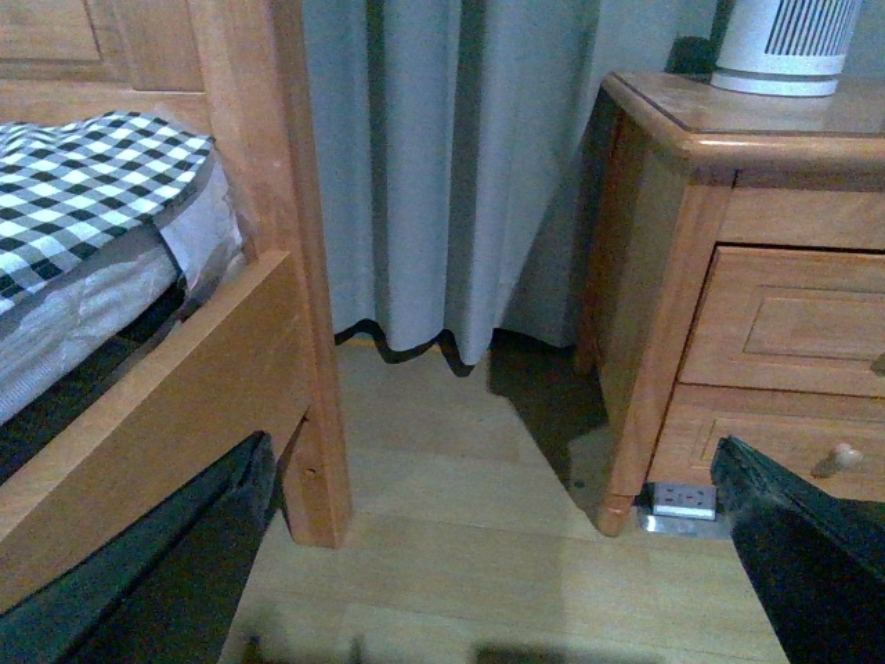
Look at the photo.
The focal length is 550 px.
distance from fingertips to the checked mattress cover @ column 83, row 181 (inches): 12.9
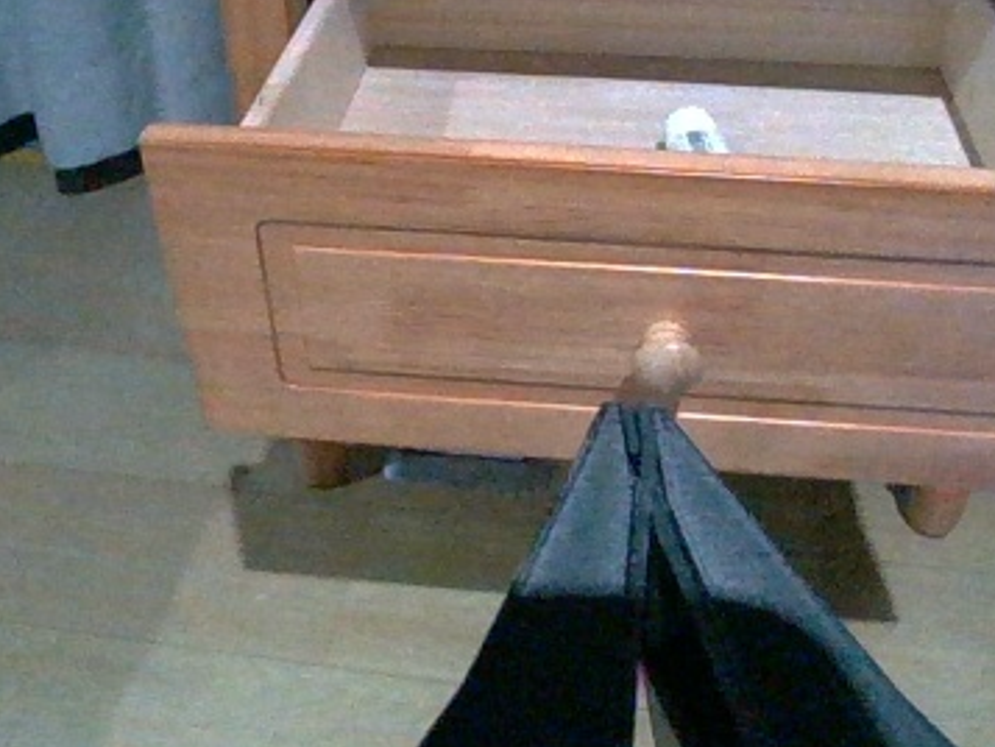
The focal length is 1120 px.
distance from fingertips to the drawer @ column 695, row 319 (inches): 11.9
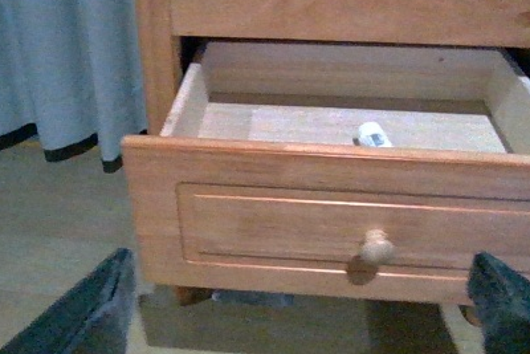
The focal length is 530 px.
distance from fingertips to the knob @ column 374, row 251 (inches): 12.4
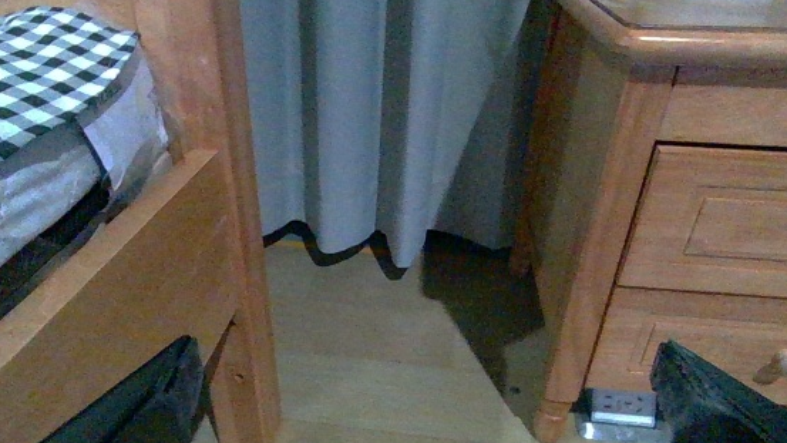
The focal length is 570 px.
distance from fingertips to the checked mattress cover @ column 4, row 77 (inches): 12.9
